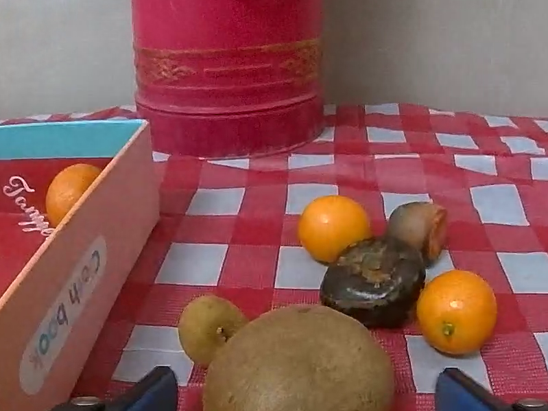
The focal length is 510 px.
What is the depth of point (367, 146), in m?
0.375
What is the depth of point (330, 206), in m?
0.236
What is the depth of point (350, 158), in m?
0.336
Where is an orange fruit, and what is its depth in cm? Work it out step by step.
Location: (457, 303)
Endpoints: (457, 270), (457, 355)
Span in the image = 355 - 270 = 85 px
Physical span ≈ 3.2 cm
Depth = focal length × physical span / span in the image = 510 × 3.2 / 85 = 19.2 cm
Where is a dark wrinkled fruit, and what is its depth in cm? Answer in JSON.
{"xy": [377, 278], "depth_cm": 20.0}
